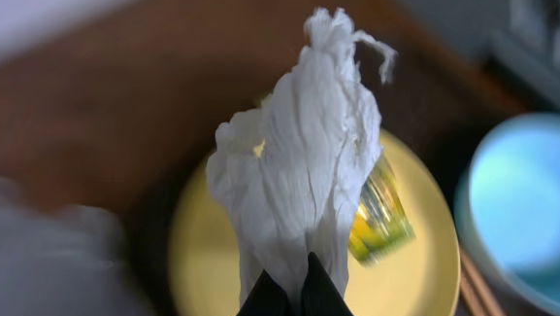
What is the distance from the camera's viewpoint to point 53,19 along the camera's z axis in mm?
313

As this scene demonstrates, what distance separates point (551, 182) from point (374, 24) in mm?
204

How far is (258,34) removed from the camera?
30.9 cm

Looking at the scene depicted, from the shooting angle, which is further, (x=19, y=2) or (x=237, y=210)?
(x=19, y=2)

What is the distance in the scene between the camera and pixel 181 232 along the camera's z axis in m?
0.217

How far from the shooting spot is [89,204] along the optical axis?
0.817 feet

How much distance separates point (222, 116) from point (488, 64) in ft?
0.781

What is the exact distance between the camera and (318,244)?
88 mm

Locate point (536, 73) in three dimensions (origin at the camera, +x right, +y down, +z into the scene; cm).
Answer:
(20.2, -6.6, 23.9)

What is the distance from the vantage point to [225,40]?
12.10 inches

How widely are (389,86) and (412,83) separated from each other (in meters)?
0.022

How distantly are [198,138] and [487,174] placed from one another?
229 millimetres

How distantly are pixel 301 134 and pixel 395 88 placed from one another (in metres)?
0.218

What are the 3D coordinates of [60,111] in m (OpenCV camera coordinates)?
(-0.194, -0.041, 0.282)

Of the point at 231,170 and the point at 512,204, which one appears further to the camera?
the point at 512,204

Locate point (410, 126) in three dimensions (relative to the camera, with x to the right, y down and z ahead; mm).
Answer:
(111, -27, 265)

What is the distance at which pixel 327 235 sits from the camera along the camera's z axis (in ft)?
0.290

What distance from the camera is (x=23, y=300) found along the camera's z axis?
0.221 m

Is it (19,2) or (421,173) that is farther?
(19,2)

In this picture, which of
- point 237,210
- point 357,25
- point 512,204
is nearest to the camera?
point 237,210

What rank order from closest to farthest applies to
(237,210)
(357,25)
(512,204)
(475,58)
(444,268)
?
1. (237,210)
2. (444,268)
3. (512,204)
4. (475,58)
5. (357,25)

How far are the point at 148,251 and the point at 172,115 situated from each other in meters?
0.114

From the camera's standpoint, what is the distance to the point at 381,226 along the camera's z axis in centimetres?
21.7
